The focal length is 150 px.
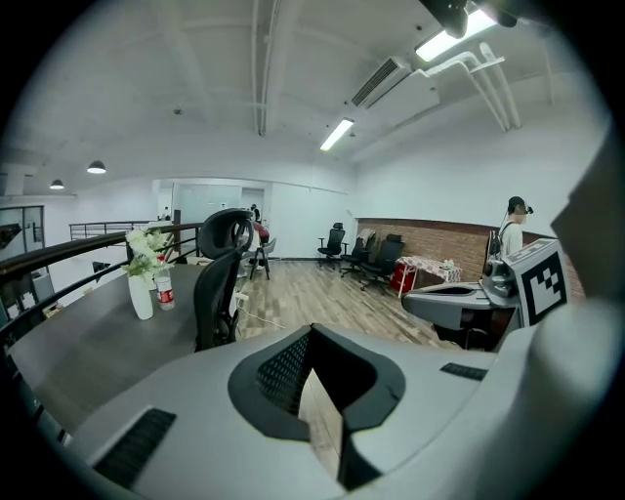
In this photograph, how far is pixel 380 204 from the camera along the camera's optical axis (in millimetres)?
3236

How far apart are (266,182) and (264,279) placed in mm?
2574

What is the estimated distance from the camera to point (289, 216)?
3901 mm

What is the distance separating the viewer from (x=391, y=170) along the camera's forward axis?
112.59 inches

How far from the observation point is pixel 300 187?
381.8cm

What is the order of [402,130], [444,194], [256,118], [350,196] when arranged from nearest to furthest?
[444,194]
[402,130]
[256,118]
[350,196]

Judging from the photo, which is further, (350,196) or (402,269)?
(350,196)

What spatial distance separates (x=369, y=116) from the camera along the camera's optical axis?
6.953ft

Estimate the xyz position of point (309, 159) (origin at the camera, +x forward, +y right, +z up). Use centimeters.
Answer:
(369.1, -10.4, 247.7)

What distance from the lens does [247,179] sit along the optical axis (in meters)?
3.385

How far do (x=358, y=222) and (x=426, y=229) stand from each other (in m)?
2.085

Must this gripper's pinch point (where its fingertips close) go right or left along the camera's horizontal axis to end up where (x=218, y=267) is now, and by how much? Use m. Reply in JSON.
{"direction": "left", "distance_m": 0.276}

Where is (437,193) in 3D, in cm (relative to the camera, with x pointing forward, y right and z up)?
(194.9, 208.1, 93.1)

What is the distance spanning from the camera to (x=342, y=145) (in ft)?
11.181

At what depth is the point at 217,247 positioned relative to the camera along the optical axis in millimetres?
418

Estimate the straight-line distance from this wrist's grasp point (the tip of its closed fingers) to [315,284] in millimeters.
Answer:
2669

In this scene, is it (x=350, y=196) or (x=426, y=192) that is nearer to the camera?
(x=426, y=192)

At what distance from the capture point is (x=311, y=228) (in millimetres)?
4107

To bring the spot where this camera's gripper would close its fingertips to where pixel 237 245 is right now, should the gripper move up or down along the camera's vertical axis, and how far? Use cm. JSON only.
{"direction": "up", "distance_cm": 6.7}

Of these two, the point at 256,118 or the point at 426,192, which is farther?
the point at 256,118

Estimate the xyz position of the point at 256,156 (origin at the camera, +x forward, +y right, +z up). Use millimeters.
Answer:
(3303, -1461, 2398)

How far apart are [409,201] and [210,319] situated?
3255 mm

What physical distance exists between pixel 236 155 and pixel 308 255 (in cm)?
332.6

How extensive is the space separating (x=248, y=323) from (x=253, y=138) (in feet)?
13.734

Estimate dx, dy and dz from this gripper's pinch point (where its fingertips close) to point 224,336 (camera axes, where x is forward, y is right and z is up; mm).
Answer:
(434, -405, -339)

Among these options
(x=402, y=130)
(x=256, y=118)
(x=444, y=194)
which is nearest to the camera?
(x=444, y=194)

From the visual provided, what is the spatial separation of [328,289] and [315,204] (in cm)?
247.5
